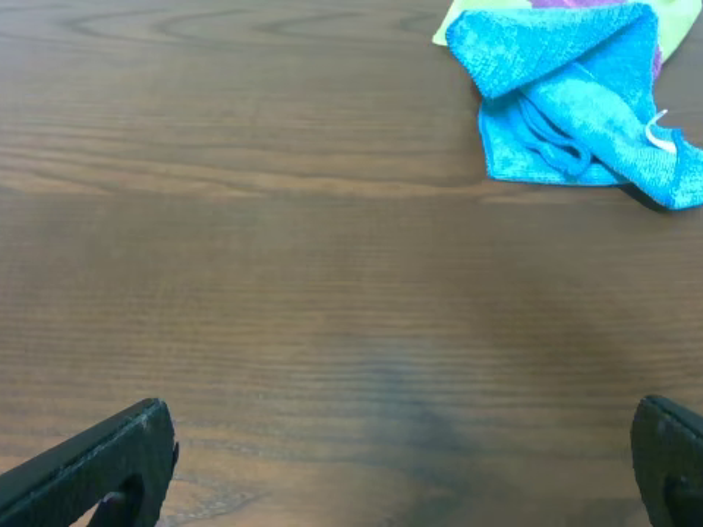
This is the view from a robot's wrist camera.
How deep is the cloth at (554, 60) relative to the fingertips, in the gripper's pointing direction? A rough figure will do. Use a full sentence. The cloth at (554, 60) lies ahead of the gripper tips, along the gripper axis, by 28 centimetres.
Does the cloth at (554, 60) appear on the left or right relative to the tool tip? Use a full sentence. To center on the cloth at (554, 60), the arm must translate right.
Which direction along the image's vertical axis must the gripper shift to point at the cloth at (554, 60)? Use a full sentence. To aim directly at the cloth at (554, 60), the end effector must shift, in its own camera frame, up.
